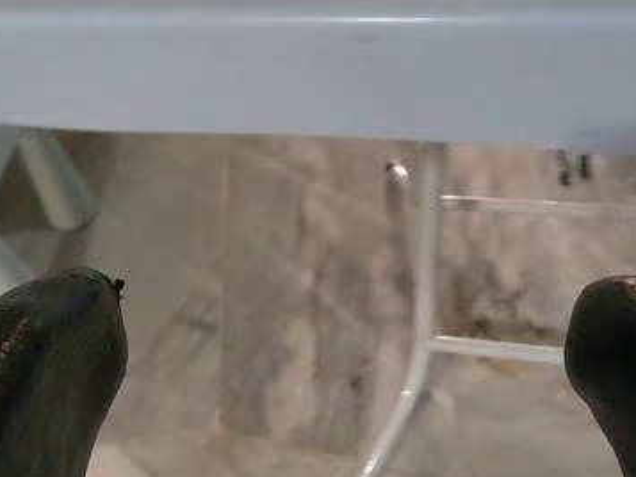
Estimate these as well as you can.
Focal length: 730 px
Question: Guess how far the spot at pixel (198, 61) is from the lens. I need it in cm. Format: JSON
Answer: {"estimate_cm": 20.5}

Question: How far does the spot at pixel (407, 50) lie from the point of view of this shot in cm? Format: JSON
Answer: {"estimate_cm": 18.6}

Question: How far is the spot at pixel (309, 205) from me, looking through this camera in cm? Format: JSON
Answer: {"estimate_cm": 120.7}

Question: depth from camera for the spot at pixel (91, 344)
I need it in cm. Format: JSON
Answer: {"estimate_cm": 8.7}

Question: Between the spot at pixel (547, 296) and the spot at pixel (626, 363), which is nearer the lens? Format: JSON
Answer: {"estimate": "spot at pixel (626, 363)"}

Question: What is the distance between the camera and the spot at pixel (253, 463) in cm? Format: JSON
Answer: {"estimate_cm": 89.2}

